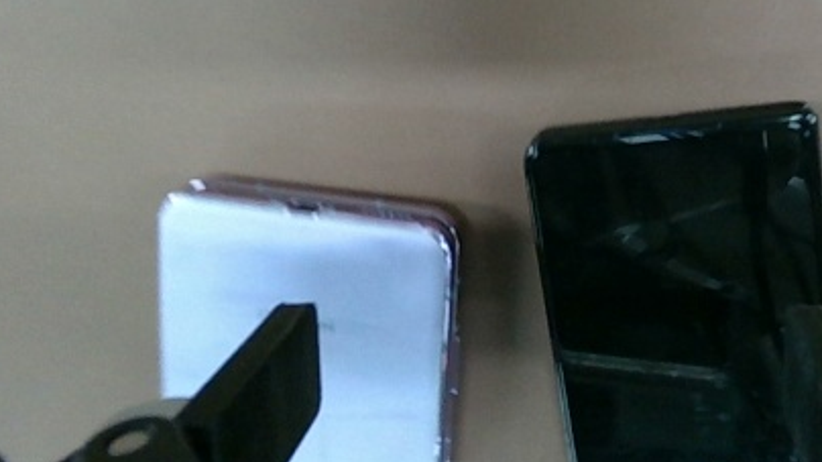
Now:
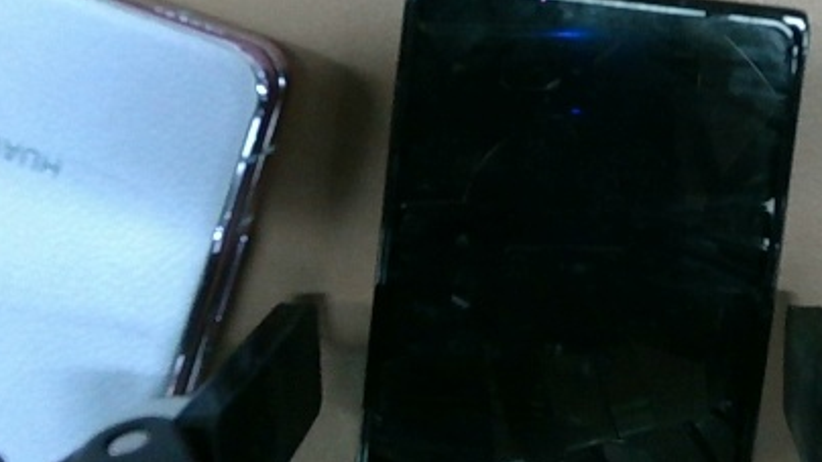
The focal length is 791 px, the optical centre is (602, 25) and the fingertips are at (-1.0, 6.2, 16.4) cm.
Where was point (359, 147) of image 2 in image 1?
[518, 263]
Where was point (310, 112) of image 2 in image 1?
[480, 252]
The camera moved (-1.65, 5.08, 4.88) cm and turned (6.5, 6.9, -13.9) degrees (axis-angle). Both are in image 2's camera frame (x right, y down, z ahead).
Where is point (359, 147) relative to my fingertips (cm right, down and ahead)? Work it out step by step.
Same point in image 1: (518, 263)
Lens distortion: small
Corrected for the turn = (518, 263) rotated by (-6.5, -6.9, 13.9) degrees = (345, 330)
Shift in y = 330 - 147 = 183 px
Pixels from centre = 330 - 25 = 305 px
Depth = (focal length · move down - pixels from centre · move ahead) / shift = (791 · 5.08 - 305 · 4.88) / 183 = (4018.28 - 1488.4) / 183 = 2529.88 / 183 = 13.8 cm
Right of the camera = (x - centre x) · depth / focal length = (359 - 602) · 13.8 / 791 = -4.2 cm
Down from the camera = (y - centre y) · depth / focal length = (147 - 25) · 13.8 / 791 = 2.1 cm
Offset = (right, down, depth) - fingertips = (-4.2, 2.1, 13.8) - (-1.0, 6.2, 16.4) = (-3.2, -4.1, -2.6) cm
Between the fingers? no
